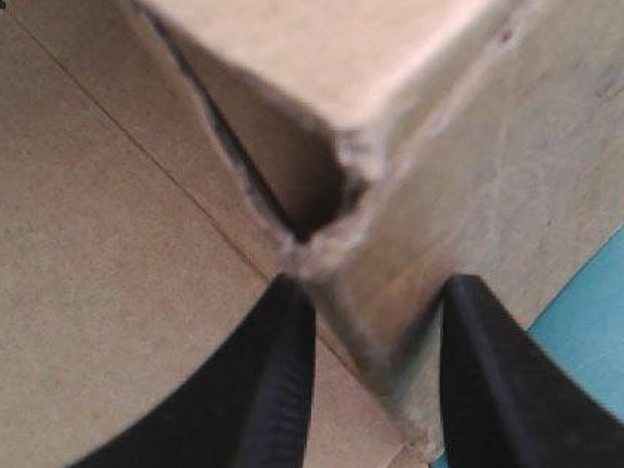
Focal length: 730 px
How far across, left or right, is the box @ <426, 24> from the jaws, in millimeters? A rough figure will do.
Answer:
4 mm right
Where is the box @ <426, 24> vertically relative to where my hand is pointing, in the wrist camera image?
A. 59 mm down
B. 59 mm up
Answer:
B
